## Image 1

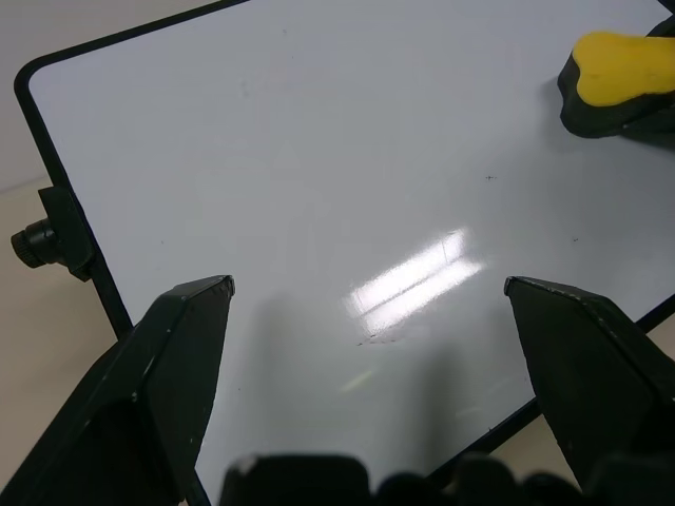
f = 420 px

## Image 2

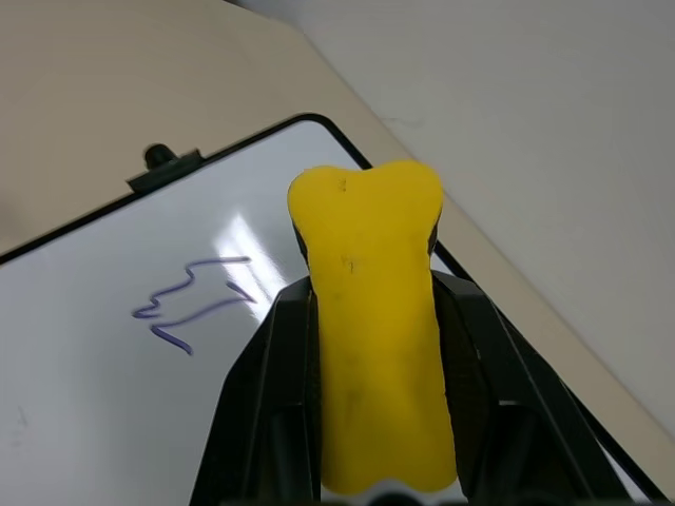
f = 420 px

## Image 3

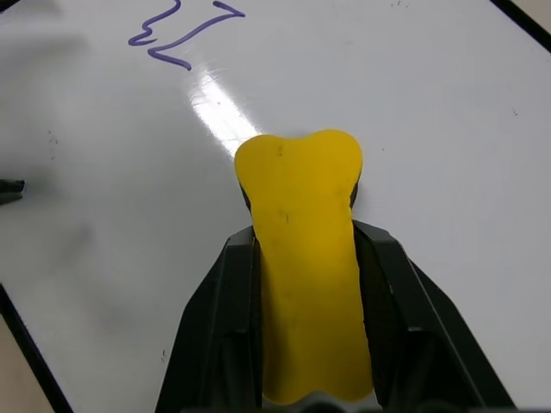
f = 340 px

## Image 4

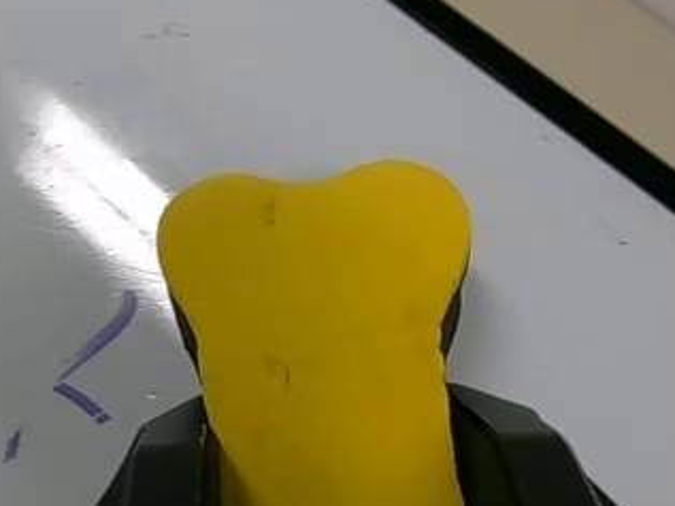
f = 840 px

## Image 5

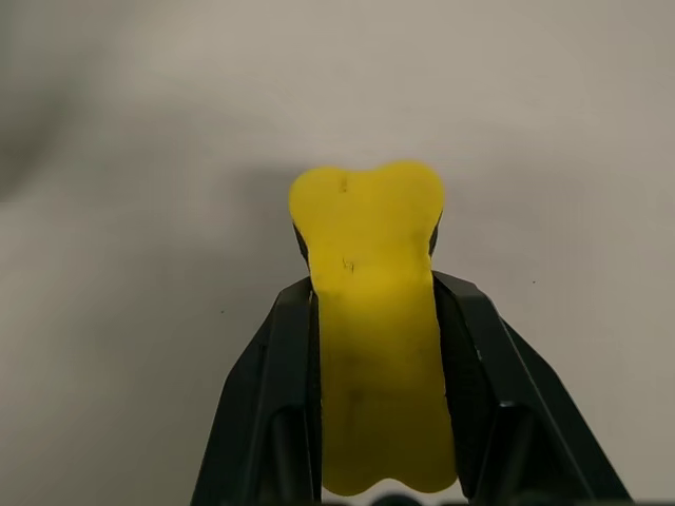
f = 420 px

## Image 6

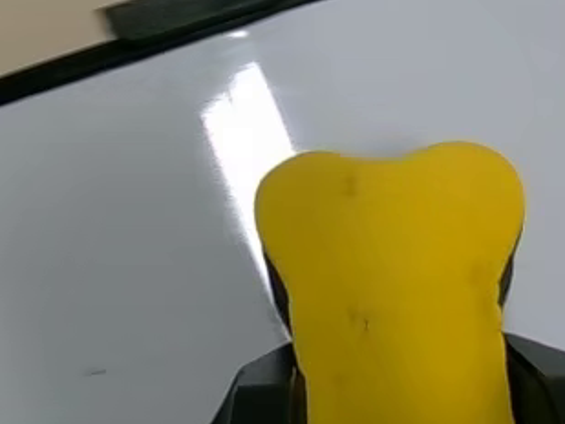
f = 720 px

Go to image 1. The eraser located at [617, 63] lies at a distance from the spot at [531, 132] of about 1.5 inches.
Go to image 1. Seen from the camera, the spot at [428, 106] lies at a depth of 6.6 inches.
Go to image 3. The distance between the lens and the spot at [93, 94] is 5.1 inches.
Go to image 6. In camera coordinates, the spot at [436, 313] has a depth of 3.4 inches.
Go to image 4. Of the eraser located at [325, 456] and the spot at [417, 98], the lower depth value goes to the eraser located at [325, 456].
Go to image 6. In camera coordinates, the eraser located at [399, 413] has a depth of 3.2 inches.
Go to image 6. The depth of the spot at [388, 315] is 3.4 inches.
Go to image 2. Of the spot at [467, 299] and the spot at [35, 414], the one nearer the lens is the spot at [467, 299].
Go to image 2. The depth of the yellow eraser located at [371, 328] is 3.2 inches.
